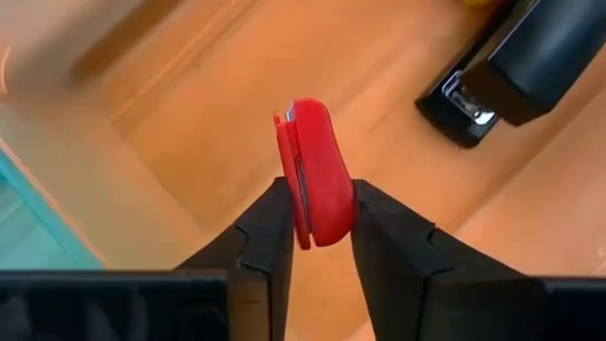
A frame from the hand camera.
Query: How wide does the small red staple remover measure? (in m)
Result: Approximately 0.015 meters.
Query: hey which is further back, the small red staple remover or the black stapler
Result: The black stapler is more distant.
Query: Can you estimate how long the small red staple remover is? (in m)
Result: It comes to about 0.039 meters.
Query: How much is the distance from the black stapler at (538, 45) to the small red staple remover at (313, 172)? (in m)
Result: Straight line: 0.090 meters.
